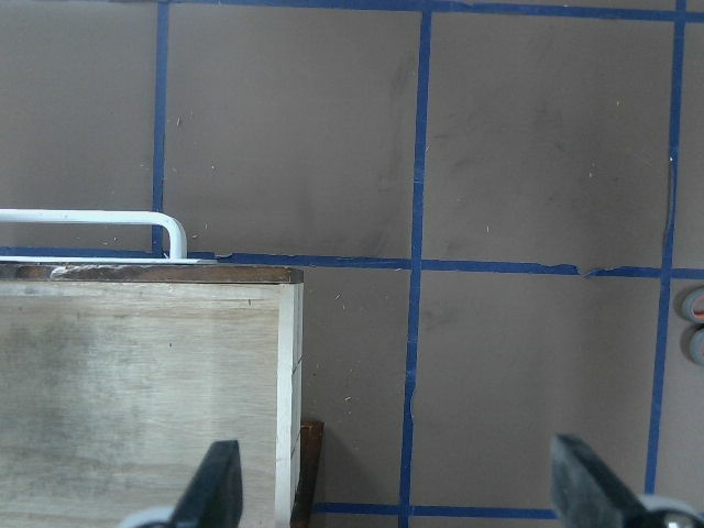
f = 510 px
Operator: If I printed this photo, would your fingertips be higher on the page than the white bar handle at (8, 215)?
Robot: No.
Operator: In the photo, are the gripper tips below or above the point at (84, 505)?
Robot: Above.
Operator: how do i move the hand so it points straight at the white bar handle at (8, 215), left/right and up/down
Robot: 241 millimetres to the left, 73 millimetres up.
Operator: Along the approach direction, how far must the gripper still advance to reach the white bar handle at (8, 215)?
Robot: 180 millimetres.
